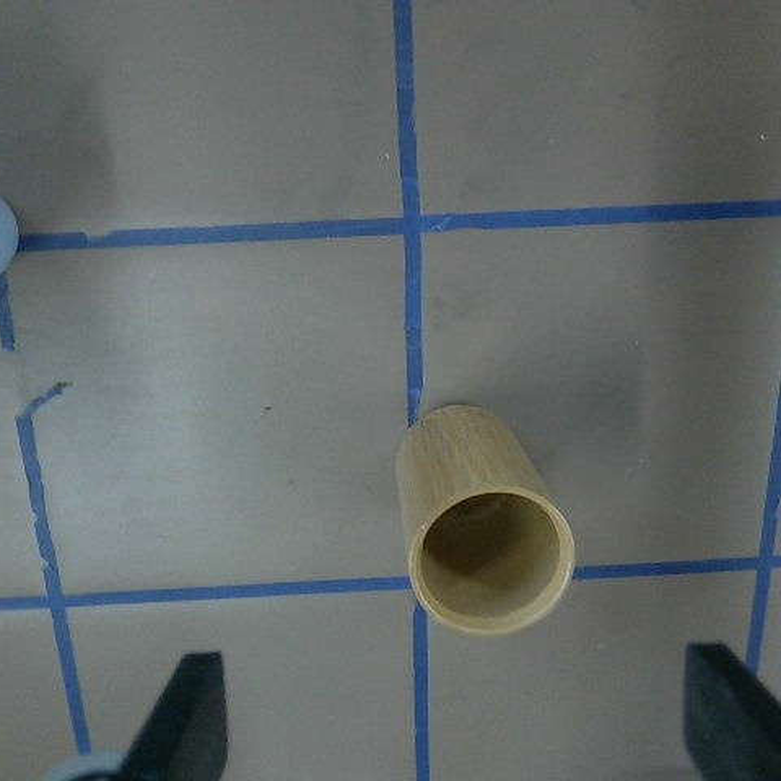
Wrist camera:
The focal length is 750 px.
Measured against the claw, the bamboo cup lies right.
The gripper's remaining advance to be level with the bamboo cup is twenty-eight centimetres.
